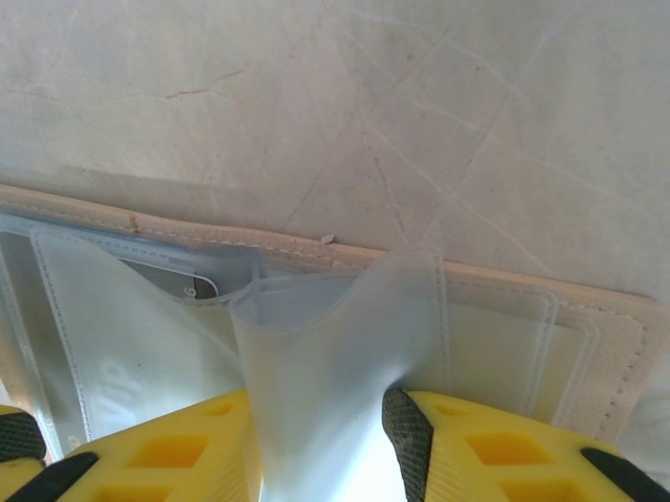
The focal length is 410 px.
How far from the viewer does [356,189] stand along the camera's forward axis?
0.074 metres

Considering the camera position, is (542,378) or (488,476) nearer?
(488,476)

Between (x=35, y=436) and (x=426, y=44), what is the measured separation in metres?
0.131

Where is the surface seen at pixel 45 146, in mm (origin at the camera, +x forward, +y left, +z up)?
(89, 62, 23)

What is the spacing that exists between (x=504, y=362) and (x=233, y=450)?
53mm

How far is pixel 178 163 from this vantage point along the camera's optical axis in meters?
0.082

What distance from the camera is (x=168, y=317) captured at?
9.5 centimetres

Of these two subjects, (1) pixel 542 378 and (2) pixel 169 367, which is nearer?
(1) pixel 542 378

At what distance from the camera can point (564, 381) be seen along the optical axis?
0.079 metres

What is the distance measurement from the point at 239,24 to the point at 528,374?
0.083m

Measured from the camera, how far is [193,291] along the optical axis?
0.090 meters

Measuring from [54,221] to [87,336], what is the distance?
3.1 cm

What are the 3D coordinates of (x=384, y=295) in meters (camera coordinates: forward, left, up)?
(0.079, -0.010, -0.008)

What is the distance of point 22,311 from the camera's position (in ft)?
0.364

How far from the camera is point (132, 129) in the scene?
0.081 meters

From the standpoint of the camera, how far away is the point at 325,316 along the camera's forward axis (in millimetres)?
79

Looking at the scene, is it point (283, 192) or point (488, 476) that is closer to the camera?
point (488, 476)

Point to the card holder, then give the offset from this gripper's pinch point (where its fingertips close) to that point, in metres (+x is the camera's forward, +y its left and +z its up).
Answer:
(523, 315), offset (-0.017, -0.035, 0.023)
